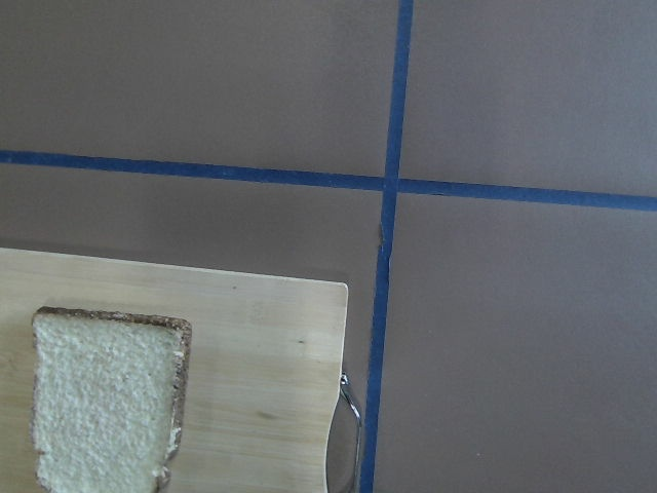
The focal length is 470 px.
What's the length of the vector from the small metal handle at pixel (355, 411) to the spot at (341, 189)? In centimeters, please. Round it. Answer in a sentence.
The 3D distance between the small metal handle at pixel (355, 411) and the spot at (341, 189) comes to 17 centimeters.
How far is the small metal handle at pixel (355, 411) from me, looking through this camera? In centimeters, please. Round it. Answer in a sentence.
The small metal handle at pixel (355, 411) appears at a camera distance of 35 centimeters.
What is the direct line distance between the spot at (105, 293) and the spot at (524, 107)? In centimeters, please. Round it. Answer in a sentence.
Between the spot at (105, 293) and the spot at (524, 107), the distance is 34 centimeters.
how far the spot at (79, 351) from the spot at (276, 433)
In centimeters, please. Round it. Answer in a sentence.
The estimated distance from the spot at (276, 433) to the spot at (79, 351) is 15 centimeters.
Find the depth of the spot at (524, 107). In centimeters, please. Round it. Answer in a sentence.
Relative to the camera, the spot at (524, 107) sits at a depth of 35 centimeters.
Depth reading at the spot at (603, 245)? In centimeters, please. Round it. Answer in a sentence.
In camera coordinates, the spot at (603, 245) has a depth of 35 centimeters.
